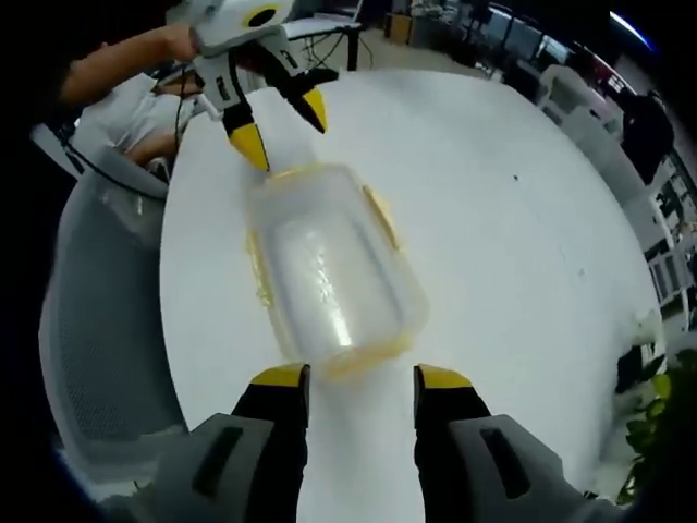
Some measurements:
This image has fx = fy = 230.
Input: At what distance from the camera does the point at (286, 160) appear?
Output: Roughly 30.5 centimetres from the viewpoint.
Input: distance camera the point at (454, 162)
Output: I'd say 31.9 centimetres.
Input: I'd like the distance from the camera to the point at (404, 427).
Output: I'd estimate 17.8 centimetres.
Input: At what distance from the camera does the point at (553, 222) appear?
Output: 28.8 centimetres.
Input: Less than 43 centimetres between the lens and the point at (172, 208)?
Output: Yes
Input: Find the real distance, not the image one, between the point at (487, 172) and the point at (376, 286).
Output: roughly 27.5 centimetres
